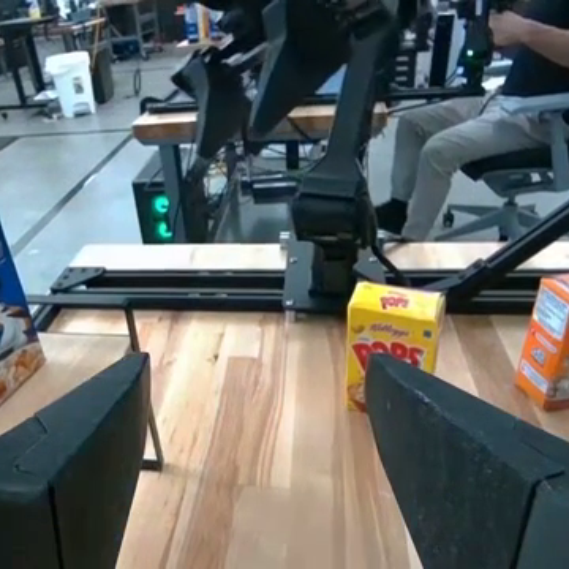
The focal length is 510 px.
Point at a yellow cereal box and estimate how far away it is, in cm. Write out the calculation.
Pixel: (395, 315)
Opposite edges: (349, 344), (435, 356)
Size in the image = sqrt((435 - 349)^2 + (356 - 344)^2) = 87 px
Actual size: about 7.1 cm
Depth = focal length * actual size / size in the image = 510 * 7.1 / 87 = 41.6 cm
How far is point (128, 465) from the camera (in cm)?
8.9
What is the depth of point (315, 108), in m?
1.556
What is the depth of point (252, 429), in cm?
48.8
